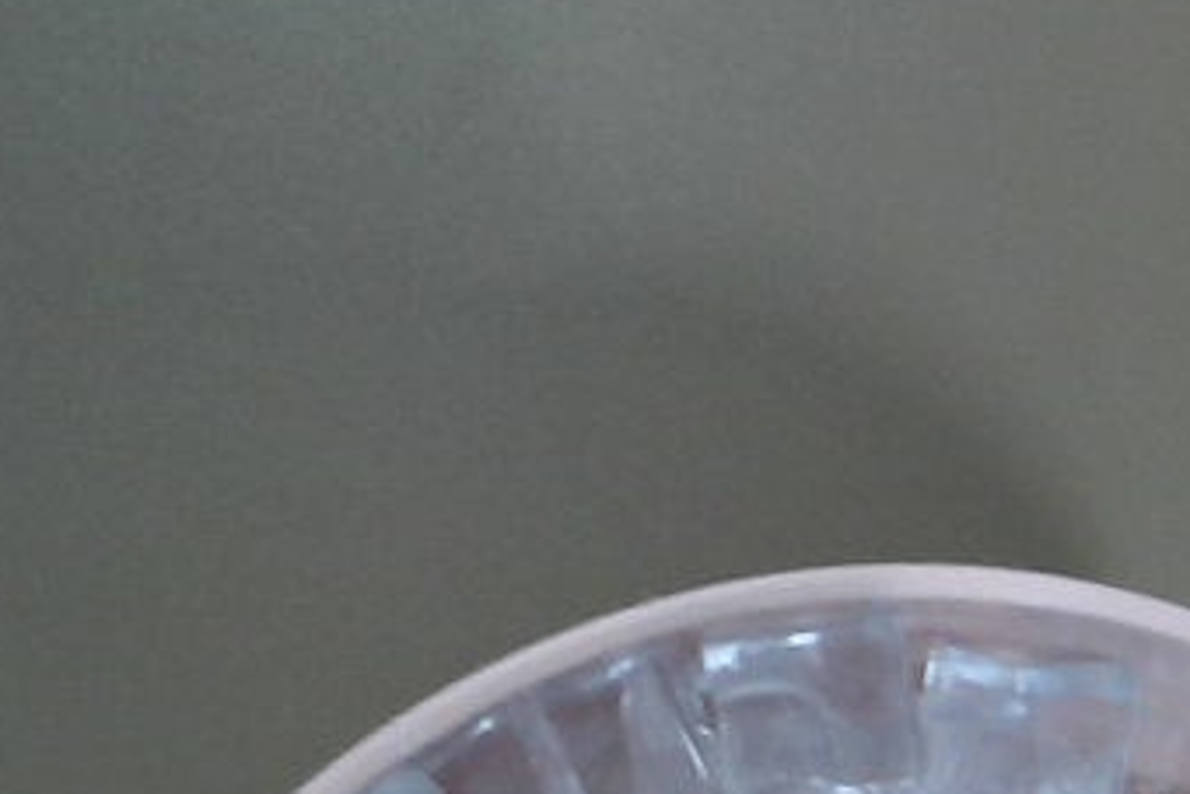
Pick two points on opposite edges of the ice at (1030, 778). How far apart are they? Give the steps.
Real size ≈ 2.6 cm
Edges: (922, 778), (1121, 778)
Size in pixels = 1121 - 922 = 199 px
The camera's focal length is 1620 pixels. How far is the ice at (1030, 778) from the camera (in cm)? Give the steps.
Distance = focal length · real size / size in pixels = 1620 · 2.6 / 199 = 21.2 cm
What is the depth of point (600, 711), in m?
0.20
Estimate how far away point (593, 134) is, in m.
0.26
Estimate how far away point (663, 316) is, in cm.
26.6
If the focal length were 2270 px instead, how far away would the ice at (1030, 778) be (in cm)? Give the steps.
Distance = focal length · real size / size in pixels = 2270 · 2.6 / 199 = 29.7 cm
